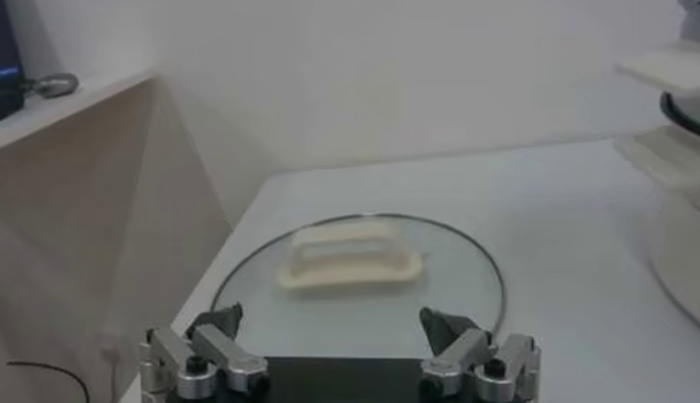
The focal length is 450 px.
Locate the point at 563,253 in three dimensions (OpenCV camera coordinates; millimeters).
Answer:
(202, 50, 445)

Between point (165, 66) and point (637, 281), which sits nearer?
point (637, 281)

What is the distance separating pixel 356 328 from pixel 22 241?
33.81 inches

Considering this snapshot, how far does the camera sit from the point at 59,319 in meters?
0.989

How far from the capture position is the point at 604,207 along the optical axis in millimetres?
504

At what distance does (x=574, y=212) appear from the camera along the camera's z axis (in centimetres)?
50.3

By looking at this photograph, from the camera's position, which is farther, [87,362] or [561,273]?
[87,362]

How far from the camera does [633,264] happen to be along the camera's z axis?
0.416 meters

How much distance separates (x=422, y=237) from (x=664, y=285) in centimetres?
21.5

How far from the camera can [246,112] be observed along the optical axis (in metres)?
0.712

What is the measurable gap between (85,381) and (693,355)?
1222mm

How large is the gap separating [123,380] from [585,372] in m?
1.072

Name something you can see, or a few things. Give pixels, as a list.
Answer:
- glass lid (358,268)

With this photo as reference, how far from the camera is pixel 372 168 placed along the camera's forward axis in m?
0.696

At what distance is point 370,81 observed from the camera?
668mm

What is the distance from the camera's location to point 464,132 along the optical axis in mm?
682

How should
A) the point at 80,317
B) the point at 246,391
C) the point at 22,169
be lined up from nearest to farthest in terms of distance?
the point at 246,391 < the point at 22,169 < the point at 80,317

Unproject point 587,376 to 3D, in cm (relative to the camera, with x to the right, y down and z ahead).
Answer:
(16.5, 12.1, 32.4)
